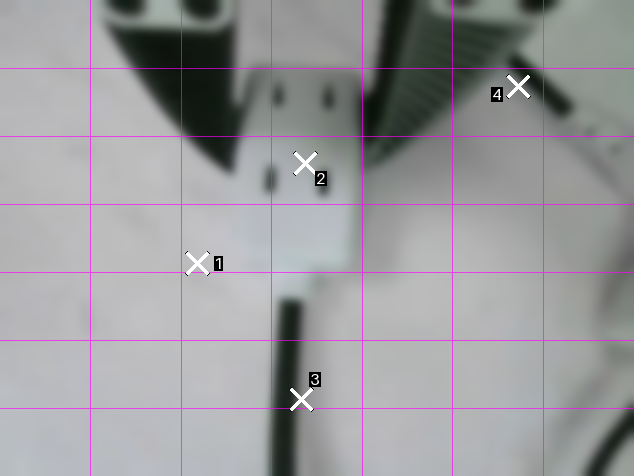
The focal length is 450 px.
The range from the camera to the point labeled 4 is 14 cm.
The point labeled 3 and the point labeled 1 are 4 cm apart.
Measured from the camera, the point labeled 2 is 10 cm away.
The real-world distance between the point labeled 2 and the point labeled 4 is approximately 8 cm.
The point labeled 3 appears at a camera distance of 11 cm.
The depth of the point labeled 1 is 12 cm.
